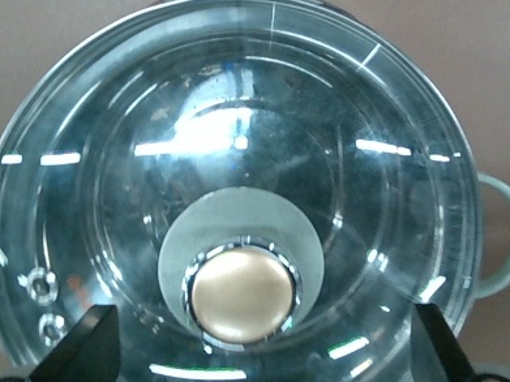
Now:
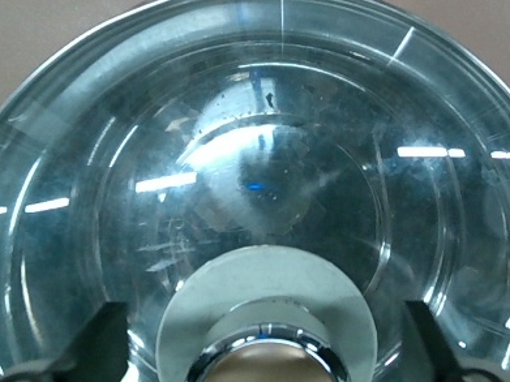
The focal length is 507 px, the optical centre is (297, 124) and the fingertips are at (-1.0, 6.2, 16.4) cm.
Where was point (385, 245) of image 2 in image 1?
[338, 217]
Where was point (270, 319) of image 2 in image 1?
[250, 235]
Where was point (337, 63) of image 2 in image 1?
[314, 63]
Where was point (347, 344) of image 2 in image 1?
[302, 267]
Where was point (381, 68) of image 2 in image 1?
[350, 72]
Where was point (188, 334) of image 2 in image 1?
[185, 247]
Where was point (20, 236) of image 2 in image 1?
[43, 182]
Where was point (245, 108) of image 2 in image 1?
[234, 93]
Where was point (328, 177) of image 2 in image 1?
[296, 157]
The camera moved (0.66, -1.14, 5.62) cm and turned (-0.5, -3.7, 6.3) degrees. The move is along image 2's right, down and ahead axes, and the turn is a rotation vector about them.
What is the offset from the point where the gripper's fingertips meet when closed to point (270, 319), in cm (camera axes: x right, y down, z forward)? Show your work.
Same point in image 1: (250, 235)
Lens distortion: small
Corrected for the turn = (250, 235) rotated by (0.5, 3.7, -6.3) degrees = (295, 233)
Disparity in y = 233 - 319 = -86 px
Pixels from centre = 233 - 124 = 109 px
Depth = (focal length * move down - pixels from centre * move ahead) / disparity = (507 * (-1.14) - 109 * 5.62) / (-86) = (-577.98 - 612.58) / (-86) = -1190.56 / (-86) = 13.8 cm
Right of the camera = (x - centre x) * depth / focal length = (270 - 297) * 13.8 / 507 = -0.7 cm
Down from the camera = (y - centre y) * depth / focal length = (319 - 124) * 13.8 / 507 = 5.3 cm
From the fingertips = (right, down, depth) - fingertips = (-0.7, 5.3, 13.8) - (-1.0, 6.2, 16.4) = (0.3, -0.9, -2.6) cm
Would the fingertips close on that exact spot? maybe
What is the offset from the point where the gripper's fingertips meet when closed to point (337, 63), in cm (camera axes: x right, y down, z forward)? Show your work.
Same point in image 1: (314, 63)
Lens distortion: small
Corrected for the turn = (314, 63) rotated by (0.5, 3.7, -6.3) degrees = (340, 55)
Disparity in y = 55 - 63 = -8 px, too small to triangulate
Depth by eye ~ 17.6 cm
Right of the camera = (x - centre x) * depth / focal length = (337 - 297) * 17.6 / 507 = 1.4 cm
Down from the camera = (y - centre y) * depth / focal length = (63 - 124) * 17.6 / 507 = -2.1 cm
From the fingertips = (right, down, depth) - fingertips = (1.4, -2.1, 17.6) - (-1.0, 6.2, 16.4) = (2.4, -8.3, 1.2) cm
Would the fingertips close on that exact spot? no
